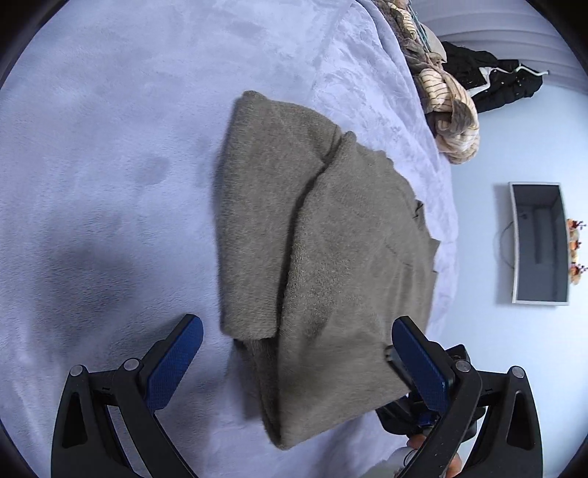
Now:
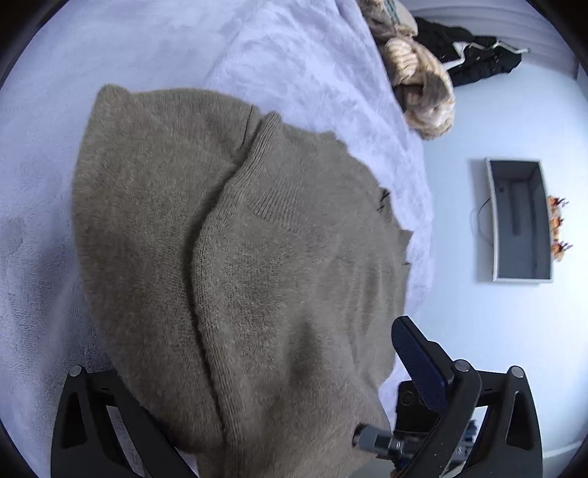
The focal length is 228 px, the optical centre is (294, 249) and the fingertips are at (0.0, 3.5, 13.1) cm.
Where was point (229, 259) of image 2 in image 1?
[319, 224]
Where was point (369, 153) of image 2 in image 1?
[408, 171]
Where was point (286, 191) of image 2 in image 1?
[356, 188]
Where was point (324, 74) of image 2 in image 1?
[377, 104]
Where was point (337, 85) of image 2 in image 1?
[386, 114]
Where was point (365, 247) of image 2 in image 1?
[405, 244]
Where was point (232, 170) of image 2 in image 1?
[323, 168]
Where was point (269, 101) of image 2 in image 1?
[345, 122]
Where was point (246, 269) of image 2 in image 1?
[328, 232]
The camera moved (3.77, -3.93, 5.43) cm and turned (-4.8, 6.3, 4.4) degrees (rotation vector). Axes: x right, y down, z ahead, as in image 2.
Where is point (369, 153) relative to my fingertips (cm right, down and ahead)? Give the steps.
Match in image 1: (408, 171)
Lens distortion: too large to triangulate
Depth by eye ≈ 26.7 cm
Right of the camera ≈ 9.6 cm
Down from the camera ≈ -12.5 cm
From the fingertips = (right, down, depth) - fingertips = (9.6, -12.5, 26.7) - (0.0, 3.5, 13.1) = (9.6, -16.0, 13.6) cm
Between the fingers? no
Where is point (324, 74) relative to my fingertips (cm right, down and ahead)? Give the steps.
Match in image 1: (377, 104)
Lens distortion: too large to triangulate
Depth by eye ≈ 19.2 cm
Right of the camera ≈ 3.2 cm
Down from the camera ≈ -18.9 cm
From the fingertips = (right, down, depth) - fingertips = (3.2, -18.9, 19.2) - (0.0, 3.5, 13.1) = (3.2, -22.4, 6.1) cm
Between the fingers? no
